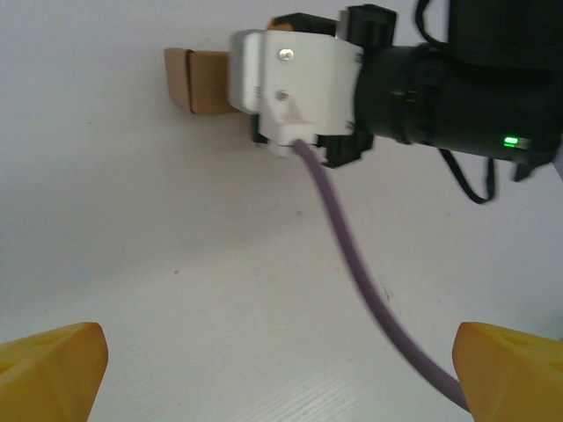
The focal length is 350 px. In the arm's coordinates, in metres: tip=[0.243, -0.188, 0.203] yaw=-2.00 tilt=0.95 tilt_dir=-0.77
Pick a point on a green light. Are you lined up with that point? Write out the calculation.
Green light: pixel (510, 141)
Spot straight below the gripper: (175, 353)
Gap right in the image: about 0.108 m
Gap up in the image: about 0.088 m
Image right, in the arm's axes = (cos(yaw), sin(yaw)) = (cos(-2.00), sin(-2.00)) = (-0.416, -0.909)
Image up, in the arm's axes = (-sin(yaw), cos(yaw)) = (0.909, -0.416)
Move = gap right * image right + gap up * image up = 0.108 * (-0.416, -0.909) + 0.088 * (0.909, -0.416) = (0.035, -0.135) m
Goal = tip + move = (0.243, -0.188) + (0.035, -0.135) = (0.278, -0.323) m
Distance to move = sqrt(0.035^2 + (-0.135)^2) = 0.139 m
Lined up (within 0.02 m)? 0.139 >= 0.02, so no
